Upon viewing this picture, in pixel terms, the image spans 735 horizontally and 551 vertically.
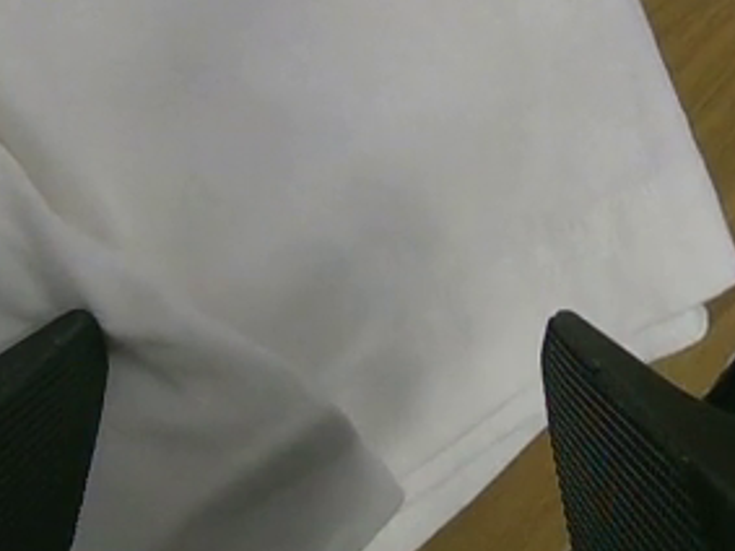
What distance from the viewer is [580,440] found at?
12.9 centimetres

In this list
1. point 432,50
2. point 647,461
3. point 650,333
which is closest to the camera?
point 647,461

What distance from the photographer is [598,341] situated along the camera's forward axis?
13.0 cm

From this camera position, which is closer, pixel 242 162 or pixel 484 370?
pixel 242 162

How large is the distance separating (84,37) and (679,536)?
0.107 meters

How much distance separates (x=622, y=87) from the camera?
0.667ft

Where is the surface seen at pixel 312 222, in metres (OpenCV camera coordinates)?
(-0.009, -0.009, 0.172)

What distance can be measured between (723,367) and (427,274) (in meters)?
0.089

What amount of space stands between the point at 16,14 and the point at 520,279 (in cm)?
10.4

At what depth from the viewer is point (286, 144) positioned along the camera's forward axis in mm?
167

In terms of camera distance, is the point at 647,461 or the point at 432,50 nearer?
the point at 647,461

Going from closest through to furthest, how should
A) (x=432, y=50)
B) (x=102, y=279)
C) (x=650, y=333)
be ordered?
1. (x=102, y=279)
2. (x=432, y=50)
3. (x=650, y=333)

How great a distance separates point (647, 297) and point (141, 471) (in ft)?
0.344

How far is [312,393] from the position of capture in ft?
0.522

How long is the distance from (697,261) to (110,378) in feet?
0.384

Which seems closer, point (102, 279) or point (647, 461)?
point (647, 461)

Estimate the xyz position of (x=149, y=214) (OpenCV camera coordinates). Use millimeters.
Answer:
(-34, -10, 157)

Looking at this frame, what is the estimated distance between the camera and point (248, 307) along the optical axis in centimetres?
16.9

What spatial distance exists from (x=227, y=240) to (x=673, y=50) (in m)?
0.109

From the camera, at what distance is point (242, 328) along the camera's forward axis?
0.553 feet

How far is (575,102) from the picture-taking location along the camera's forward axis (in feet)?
0.652

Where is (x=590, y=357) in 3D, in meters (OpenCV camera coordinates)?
(0.027, 0.010, 0.124)

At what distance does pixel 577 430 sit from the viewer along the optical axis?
5.07 inches
